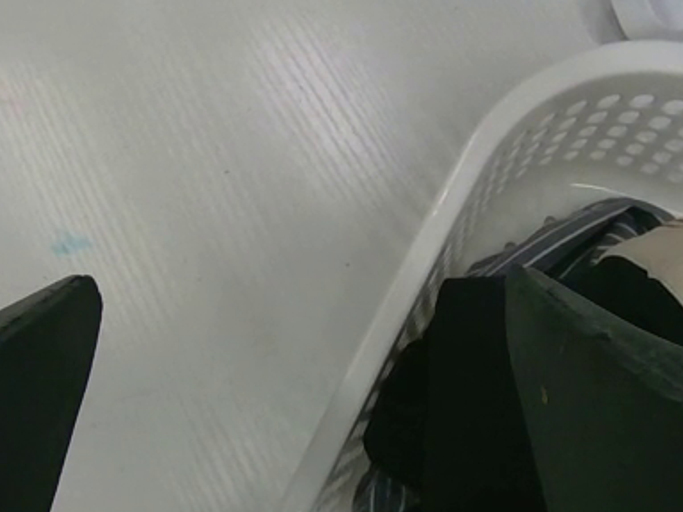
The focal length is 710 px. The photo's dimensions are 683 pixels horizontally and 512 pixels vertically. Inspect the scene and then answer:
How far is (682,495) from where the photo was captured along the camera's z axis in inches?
3.09

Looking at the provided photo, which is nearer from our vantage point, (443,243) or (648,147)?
(443,243)

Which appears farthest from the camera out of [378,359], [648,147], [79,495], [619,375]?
[79,495]

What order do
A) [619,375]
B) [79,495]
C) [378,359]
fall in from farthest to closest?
[79,495] → [378,359] → [619,375]

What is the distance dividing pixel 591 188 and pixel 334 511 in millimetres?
173

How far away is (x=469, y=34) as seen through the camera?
0.319 metres

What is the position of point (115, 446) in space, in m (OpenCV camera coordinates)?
(-0.097, 0.081, 0.305)

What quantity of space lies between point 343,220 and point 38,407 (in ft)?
0.671

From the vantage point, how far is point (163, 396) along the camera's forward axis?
0.307 metres

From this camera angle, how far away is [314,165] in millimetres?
315

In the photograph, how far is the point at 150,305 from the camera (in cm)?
31.0

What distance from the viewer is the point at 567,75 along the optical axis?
229 mm

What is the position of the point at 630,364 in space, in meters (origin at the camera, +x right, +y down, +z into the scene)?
(0.037, 0.014, 0.093)

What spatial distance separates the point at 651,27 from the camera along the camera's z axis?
0.968ft

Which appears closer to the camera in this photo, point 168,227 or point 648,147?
point 648,147

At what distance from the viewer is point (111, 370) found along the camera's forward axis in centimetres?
30.8

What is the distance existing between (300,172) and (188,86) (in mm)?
66

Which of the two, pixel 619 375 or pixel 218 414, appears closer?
pixel 619 375

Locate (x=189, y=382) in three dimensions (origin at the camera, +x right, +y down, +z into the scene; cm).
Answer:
(-6.5, 5.4, 30.7)

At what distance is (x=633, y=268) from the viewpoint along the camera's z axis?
0.707 ft

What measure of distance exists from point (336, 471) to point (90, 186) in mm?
171

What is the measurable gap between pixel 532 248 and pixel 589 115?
0.058 metres

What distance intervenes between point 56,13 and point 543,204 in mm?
243
